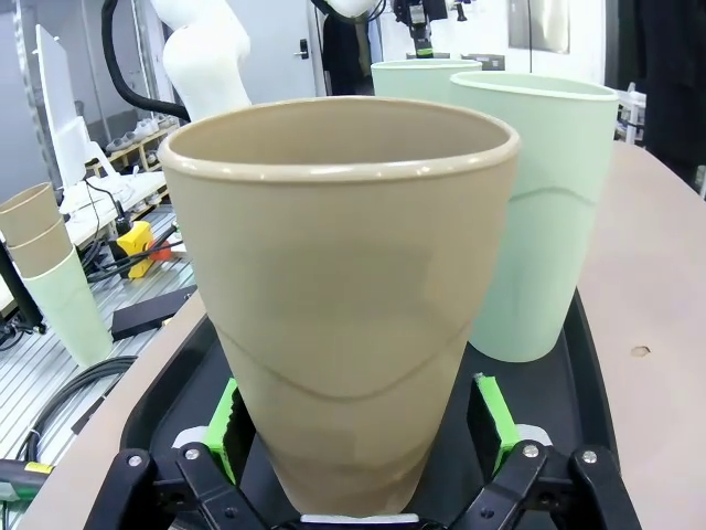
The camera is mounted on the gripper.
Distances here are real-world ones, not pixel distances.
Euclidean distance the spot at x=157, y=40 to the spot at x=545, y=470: 413.1 cm
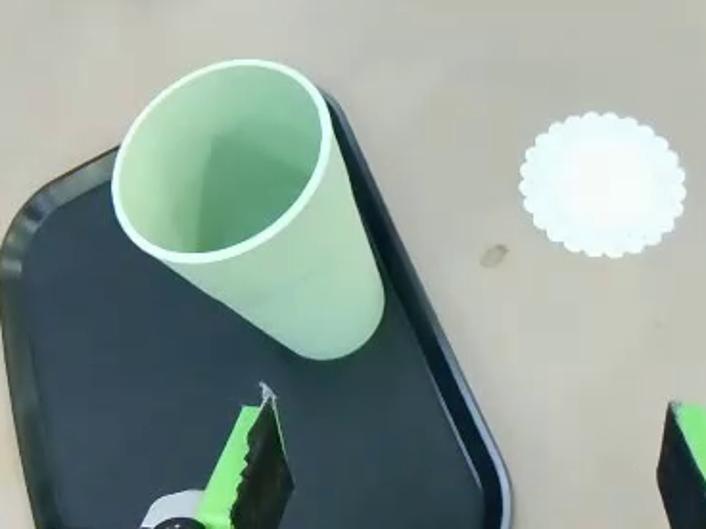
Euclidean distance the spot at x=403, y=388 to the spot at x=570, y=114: 18.7 cm
